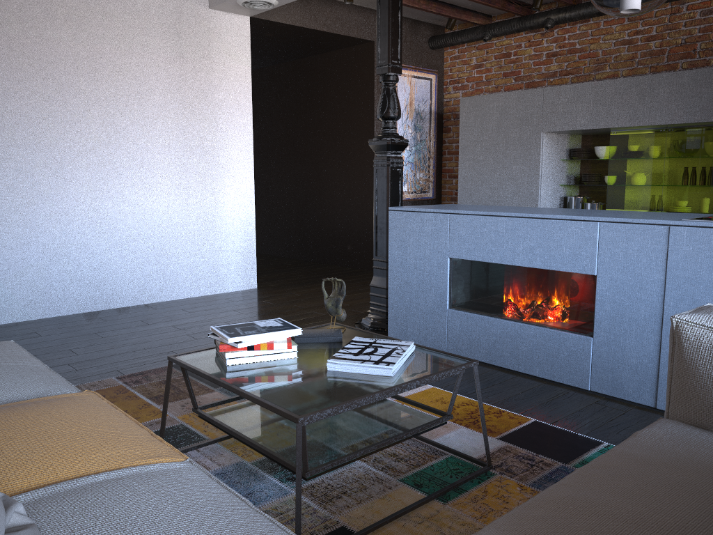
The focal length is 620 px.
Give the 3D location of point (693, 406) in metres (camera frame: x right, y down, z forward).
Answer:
(0.89, 0.36, 1.63)

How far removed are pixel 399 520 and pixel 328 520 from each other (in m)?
0.21

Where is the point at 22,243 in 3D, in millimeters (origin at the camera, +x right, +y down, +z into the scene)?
(-2380, -200, 4402)

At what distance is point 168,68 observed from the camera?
4974mm

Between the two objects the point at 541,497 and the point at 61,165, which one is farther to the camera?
the point at 61,165

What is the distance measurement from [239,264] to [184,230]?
0.63m

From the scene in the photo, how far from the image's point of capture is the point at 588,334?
294cm

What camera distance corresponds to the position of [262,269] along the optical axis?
22.8ft

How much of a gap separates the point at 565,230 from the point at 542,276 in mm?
272

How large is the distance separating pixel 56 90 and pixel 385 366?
372 centimetres

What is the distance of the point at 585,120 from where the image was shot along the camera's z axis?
17.1ft

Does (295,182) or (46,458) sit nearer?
(46,458)

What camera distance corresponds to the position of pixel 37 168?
4413mm

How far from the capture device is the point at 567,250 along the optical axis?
296 cm

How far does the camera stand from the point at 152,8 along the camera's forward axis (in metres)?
4.83

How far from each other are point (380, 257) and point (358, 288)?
1.62 m

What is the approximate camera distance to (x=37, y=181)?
4.42 m

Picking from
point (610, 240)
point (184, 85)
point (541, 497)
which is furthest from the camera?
point (184, 85)

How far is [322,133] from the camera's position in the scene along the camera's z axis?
283 inches

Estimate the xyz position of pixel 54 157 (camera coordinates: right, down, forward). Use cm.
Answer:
(-219, -83, 448)

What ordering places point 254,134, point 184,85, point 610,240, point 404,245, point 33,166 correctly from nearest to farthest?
point 610,240 < point 404,245 < point 33,166 < point 184,85 < point 254,134

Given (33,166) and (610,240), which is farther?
(33,166)

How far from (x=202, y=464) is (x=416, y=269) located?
1.89m
